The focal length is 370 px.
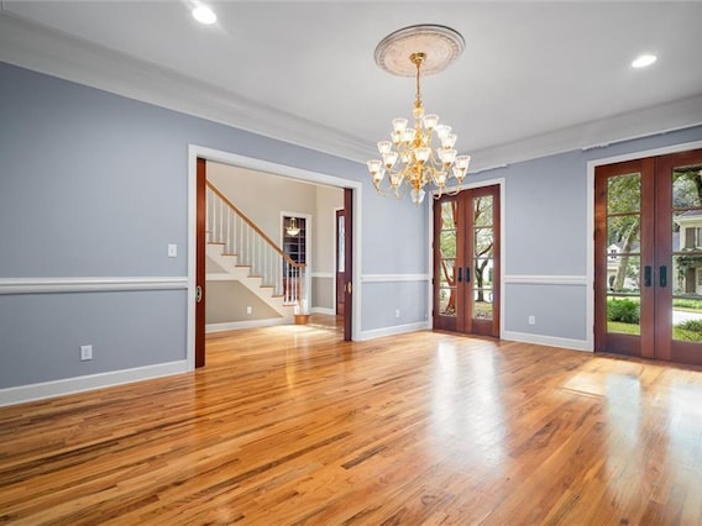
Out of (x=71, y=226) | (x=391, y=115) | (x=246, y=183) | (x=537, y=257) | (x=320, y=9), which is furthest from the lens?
(x=246, y=183)

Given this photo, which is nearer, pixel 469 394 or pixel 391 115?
pixel 469 394

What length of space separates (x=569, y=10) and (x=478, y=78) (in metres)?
0.98

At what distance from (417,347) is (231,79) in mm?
3896

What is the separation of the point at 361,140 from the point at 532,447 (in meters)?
4.34

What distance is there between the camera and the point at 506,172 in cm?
577

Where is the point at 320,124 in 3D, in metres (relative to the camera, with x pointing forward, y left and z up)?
(4.78, 0.39, 1.78)

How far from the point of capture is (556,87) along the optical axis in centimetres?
381

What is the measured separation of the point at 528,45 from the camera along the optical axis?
121 inches

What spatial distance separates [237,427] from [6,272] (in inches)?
87.6

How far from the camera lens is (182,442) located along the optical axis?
229 centimetres

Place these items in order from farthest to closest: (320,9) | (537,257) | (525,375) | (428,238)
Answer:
(428,238) → (537,257) → (525,375) → (320,9)

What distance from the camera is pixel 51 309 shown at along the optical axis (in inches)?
121

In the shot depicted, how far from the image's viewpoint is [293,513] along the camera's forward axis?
164cm

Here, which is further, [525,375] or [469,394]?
[525,375]

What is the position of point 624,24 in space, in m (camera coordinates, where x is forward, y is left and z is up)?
(2.83, -2.05, 1.79)

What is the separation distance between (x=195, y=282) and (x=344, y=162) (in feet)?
8.97

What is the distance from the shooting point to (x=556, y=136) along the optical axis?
5129 mm

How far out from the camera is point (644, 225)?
4573 millimetres

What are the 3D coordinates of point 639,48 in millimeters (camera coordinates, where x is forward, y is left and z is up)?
(3143, -2400, 1785)

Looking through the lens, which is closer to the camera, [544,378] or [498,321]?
[544,378]

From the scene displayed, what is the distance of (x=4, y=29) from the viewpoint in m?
2.78

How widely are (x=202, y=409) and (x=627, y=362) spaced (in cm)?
462
